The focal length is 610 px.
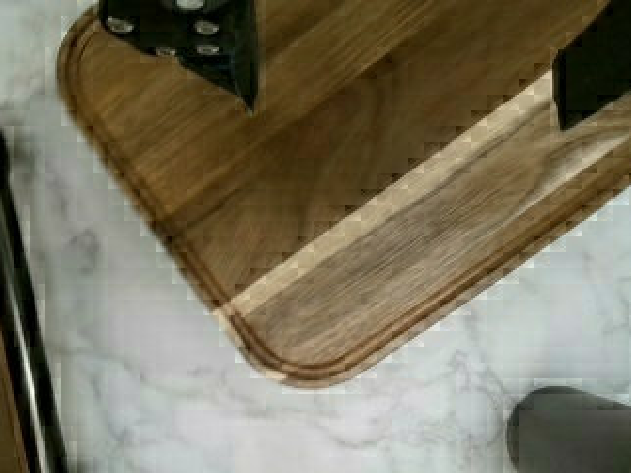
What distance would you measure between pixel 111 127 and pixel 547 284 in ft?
1.022

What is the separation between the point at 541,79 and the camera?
0.397m

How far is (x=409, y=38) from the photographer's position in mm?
402

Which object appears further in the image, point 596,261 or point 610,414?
point 596,261

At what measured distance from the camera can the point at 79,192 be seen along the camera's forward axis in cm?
42.4

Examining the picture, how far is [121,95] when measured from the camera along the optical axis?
0.412 m

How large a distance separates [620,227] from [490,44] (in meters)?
0.146

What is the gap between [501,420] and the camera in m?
0.410

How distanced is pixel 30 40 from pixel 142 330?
22.2cm

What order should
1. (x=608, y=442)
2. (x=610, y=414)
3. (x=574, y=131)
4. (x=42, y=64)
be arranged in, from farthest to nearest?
(x=42, y=64) → (x=574, y=131) → (x=610, y=414) → (x=608, y=442)

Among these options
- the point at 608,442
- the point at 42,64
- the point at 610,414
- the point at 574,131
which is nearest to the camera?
the point at 608,442

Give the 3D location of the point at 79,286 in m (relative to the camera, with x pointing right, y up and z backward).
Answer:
(-0.167, -0.036, -0.424)

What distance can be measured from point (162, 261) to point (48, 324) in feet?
0.308

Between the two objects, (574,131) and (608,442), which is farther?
(574,131)

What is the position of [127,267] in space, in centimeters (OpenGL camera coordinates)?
(-13.3, -2.2, -42.3)

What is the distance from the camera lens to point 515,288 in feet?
1.348

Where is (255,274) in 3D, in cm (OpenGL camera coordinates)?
(-4.0, -2.6, -40.4)

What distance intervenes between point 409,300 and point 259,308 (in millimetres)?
99

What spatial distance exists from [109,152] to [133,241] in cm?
6.4

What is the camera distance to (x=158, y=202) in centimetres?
40.9

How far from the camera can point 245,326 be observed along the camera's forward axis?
40.2cm

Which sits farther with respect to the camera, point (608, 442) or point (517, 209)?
point (517, 209)

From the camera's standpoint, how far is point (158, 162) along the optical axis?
16.13 inches
